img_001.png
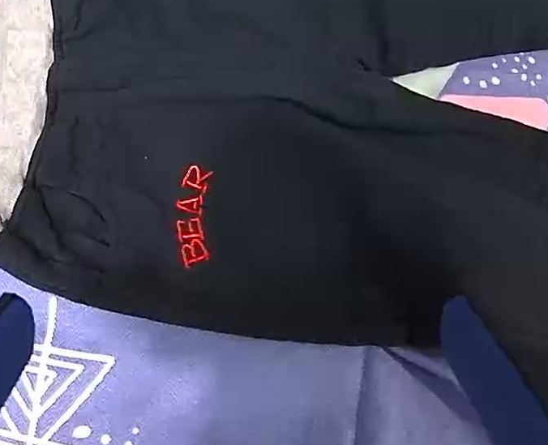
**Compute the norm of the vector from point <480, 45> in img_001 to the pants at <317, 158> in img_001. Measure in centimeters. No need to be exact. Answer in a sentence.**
It comes to 14 cm.

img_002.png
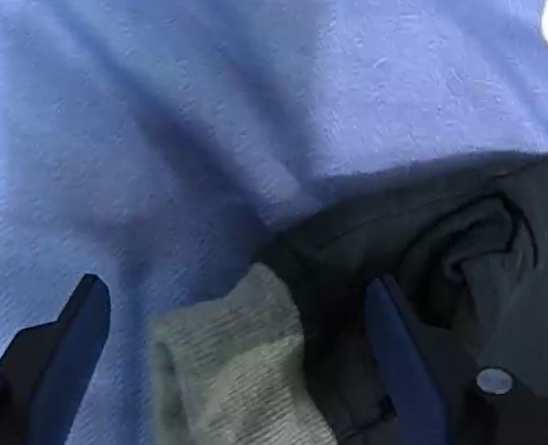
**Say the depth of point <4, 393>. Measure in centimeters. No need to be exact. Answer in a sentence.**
The depth is 8 cm.

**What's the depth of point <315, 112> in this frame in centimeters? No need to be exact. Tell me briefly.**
14 cm.

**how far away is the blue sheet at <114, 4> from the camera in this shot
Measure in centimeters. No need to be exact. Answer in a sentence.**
It's roughly 13 cm from the lens.

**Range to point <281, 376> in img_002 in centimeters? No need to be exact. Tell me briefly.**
About 12 cm.

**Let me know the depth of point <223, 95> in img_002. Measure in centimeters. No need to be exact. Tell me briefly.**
Roughly 14 cm.

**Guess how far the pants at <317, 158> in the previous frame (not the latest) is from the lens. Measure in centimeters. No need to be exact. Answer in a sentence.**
Its depth is about 28 cm.

